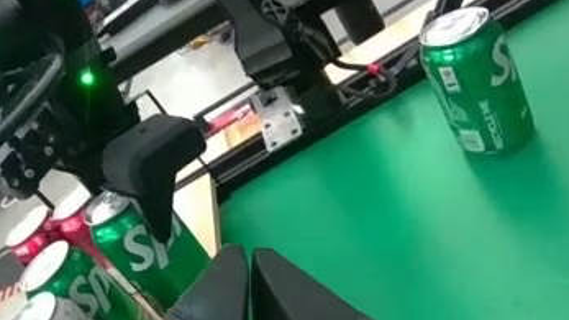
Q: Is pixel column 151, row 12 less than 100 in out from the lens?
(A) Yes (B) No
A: (A) Yes
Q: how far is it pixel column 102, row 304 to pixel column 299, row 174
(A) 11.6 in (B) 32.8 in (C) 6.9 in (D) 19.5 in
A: (A) 11.6 in
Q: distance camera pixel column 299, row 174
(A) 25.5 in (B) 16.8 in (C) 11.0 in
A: (A) 25.5 in
